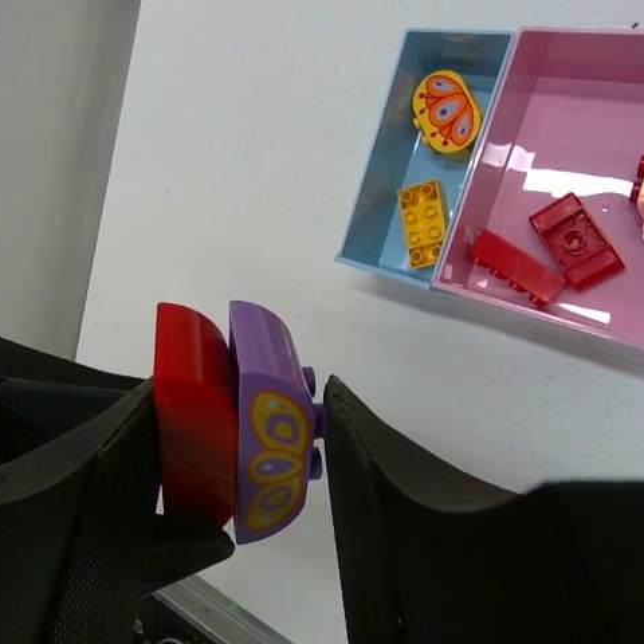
[INFO] the purple lego at (283, 421) left-right offset from the gripper axis: Right 1.0 centimetres
[INFO] the pink container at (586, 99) left-right offset from the gripper axis: Right 22.3 centimetres
[INFO] the red lego at (572, 235) left-right offset from the gripper axis: Right 20.9 centimetres
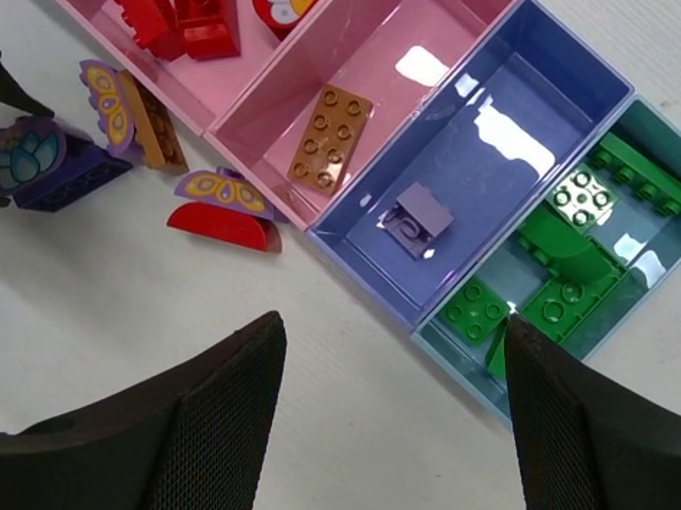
[INFO] the purple lego at (418, 219) left-right offset from the gripper axis: Right 0.6 centimetres
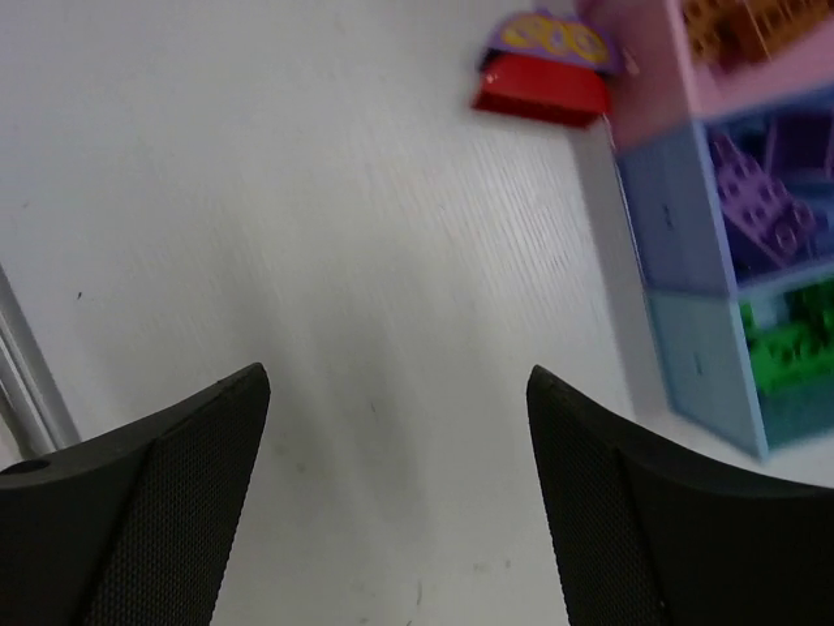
[INFO] the purple lego at (800, 136) left-right offset from the gripper axis: Right 18.4 centimetres
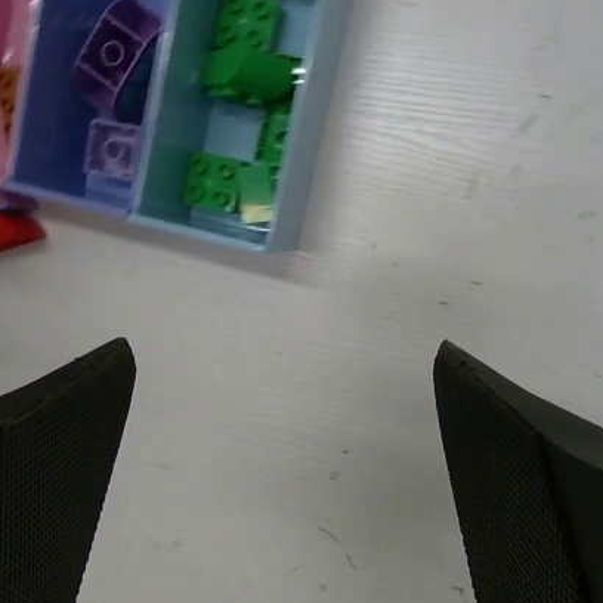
[INFO] the small purple lego at (126, 30) left-right offset from the gripper axis: Left 9.5 centimetres
